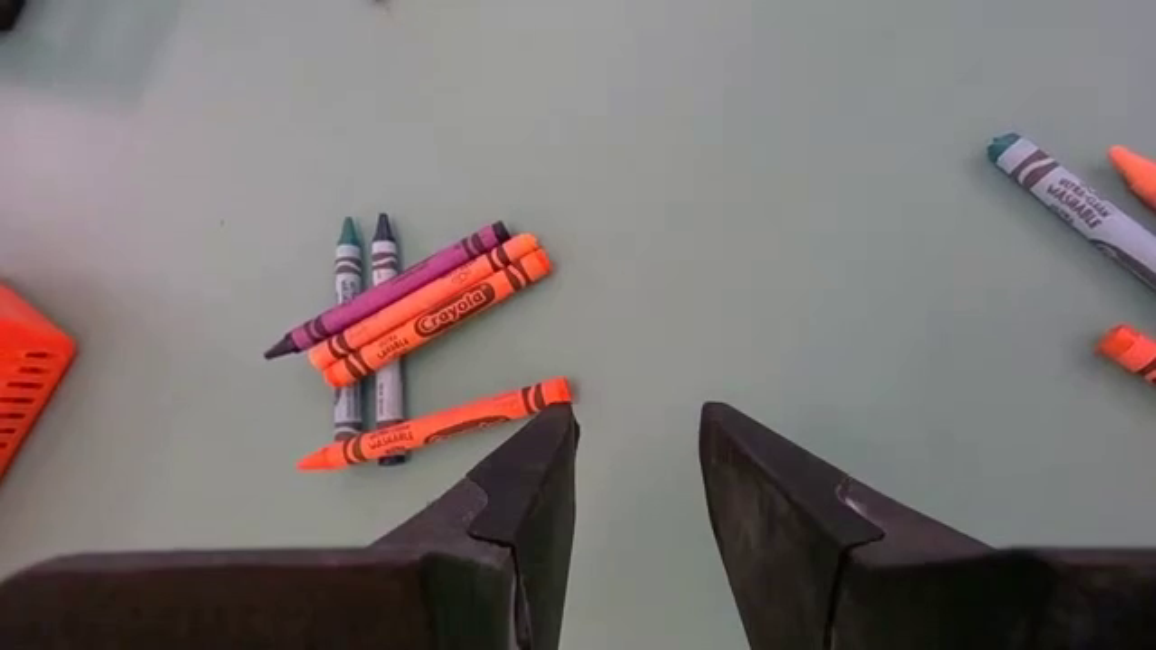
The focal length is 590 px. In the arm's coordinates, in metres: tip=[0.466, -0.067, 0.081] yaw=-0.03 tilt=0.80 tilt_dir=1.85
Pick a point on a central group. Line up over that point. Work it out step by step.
Central group: pixel (407, 316)
Spot straight below the gripper: (686, 480)
Offset right in the picture ≈ -0.086 m
Offset up in the picture ≈ 0.054 m
Picture right, in the arm's axes = (cos(yaw), sin(yaw)) = (cos(-0.03), sin(-0.03)) = (1.000, -0.030)
Picture up, in the arm's axes = (-sin(yaw), cos(yaw)) = (0.030, 1.000)
Move = offset right × picture right + offset up × picture up = -0.086 × (1.000, -0.030) + 0.054 × (0.030, 1.000) = (-0.084, 0.057) m
Goal = tip + move = (0.466, -0.067) + (-0.084, 0.057) = (0.382, -0.010) m
Distance to move = √((-0.084)² + 0.057²) = 0.102 m
Lined up already (within 0.02 m)? 0.102 ≥ 0.02, so no
